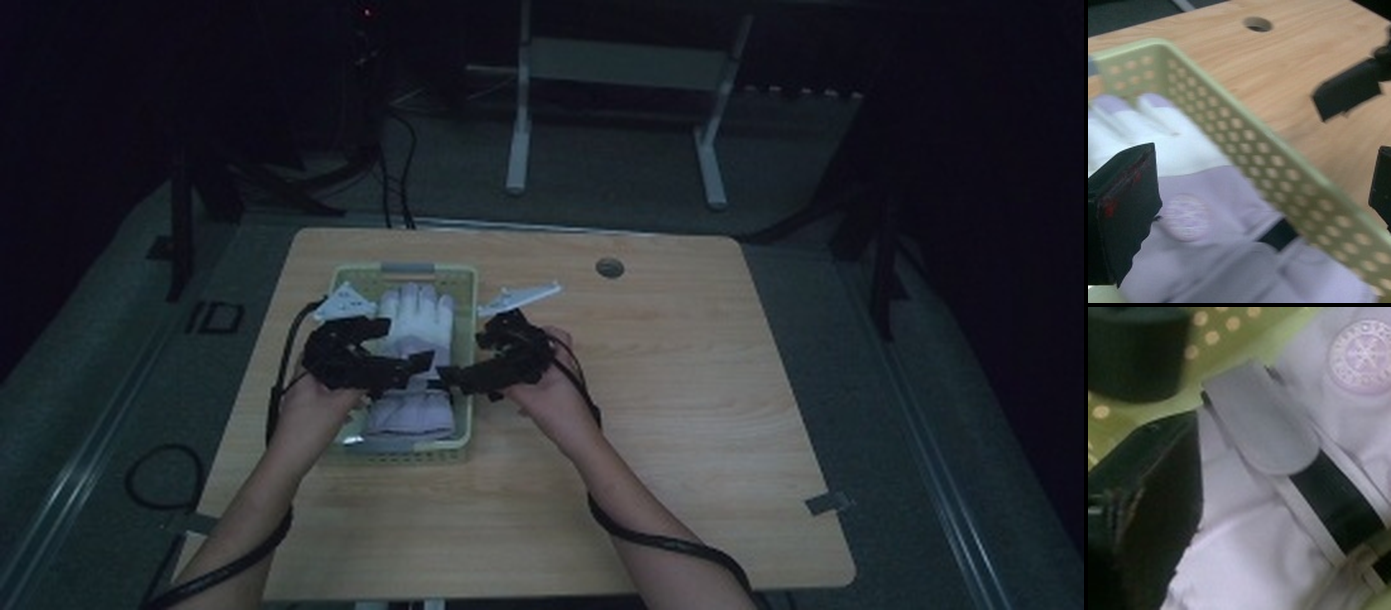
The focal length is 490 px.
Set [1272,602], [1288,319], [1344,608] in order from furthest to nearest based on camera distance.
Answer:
[1288,319], [1344,608], [1272,602]

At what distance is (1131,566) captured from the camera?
74 mm

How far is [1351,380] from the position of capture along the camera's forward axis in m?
0.18

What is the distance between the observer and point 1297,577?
156 millimetres

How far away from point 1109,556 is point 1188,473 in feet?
0.09

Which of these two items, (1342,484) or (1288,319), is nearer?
(1342,484)

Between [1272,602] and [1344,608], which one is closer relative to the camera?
[1272,602]

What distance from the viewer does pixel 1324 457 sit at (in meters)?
0.17

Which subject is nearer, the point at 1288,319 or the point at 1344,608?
the point at 1344,608

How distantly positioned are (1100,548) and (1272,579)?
3.67 inches

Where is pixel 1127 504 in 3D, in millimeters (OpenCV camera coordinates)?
(-15, 6, 72)

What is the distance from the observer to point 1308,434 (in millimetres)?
172

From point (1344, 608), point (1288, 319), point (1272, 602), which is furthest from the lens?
point (1288, 319)

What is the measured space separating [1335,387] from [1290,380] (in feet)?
0.07

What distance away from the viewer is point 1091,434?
28.3 centimetres

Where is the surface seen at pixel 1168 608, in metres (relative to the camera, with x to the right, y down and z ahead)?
(-0.021, 0.047, 0.164)

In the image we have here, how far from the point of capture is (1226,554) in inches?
6.33

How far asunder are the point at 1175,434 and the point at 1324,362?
111mm

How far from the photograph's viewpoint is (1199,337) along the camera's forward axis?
0.936 feet

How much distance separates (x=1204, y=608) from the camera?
15.7 cm

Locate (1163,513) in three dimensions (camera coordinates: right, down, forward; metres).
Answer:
(-0.012, 0.009, 0.083)

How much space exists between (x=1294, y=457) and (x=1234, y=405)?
0.117 ft
